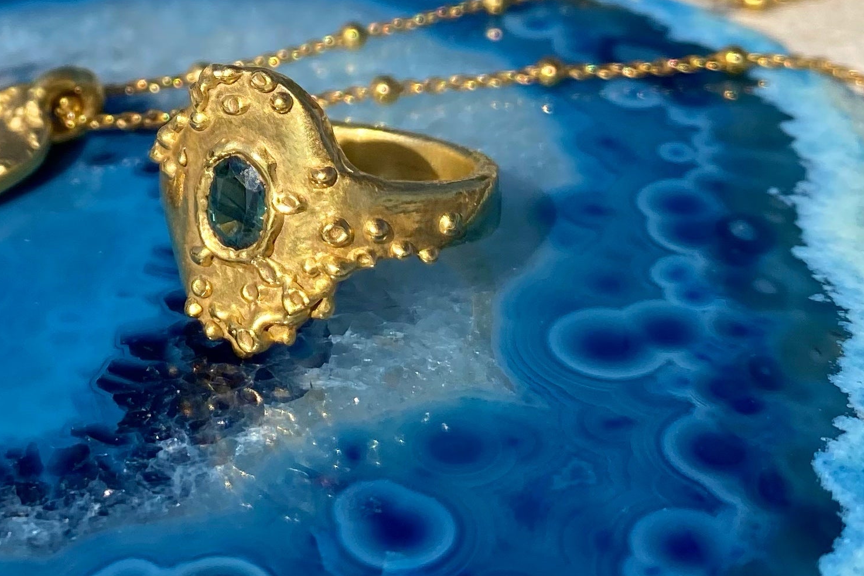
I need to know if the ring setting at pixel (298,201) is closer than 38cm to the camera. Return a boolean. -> true
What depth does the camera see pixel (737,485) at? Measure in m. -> 0.166m, roughly.
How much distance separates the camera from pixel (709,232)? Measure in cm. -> 18.7cm.
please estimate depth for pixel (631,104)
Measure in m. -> Maybe 0.203m.
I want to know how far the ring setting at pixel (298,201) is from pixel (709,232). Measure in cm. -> Roughly 3.4cm.
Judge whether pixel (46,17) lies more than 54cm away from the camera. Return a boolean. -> false
